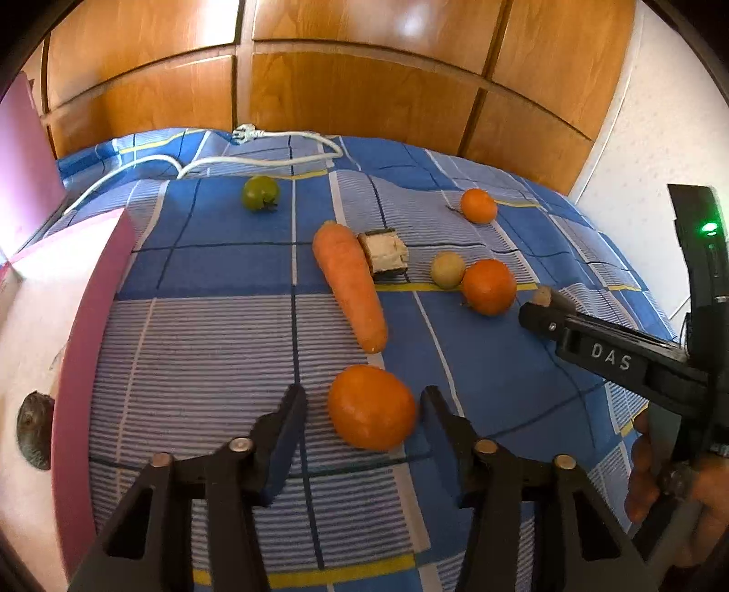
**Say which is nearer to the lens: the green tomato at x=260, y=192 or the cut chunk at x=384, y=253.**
cut chunk

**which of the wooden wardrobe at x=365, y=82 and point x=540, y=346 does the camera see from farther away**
wooden wardrobe at x=365, y=82

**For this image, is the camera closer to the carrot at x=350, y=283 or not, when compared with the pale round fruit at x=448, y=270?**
Yes

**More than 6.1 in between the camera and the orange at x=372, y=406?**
No

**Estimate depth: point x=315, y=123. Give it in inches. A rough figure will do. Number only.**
14

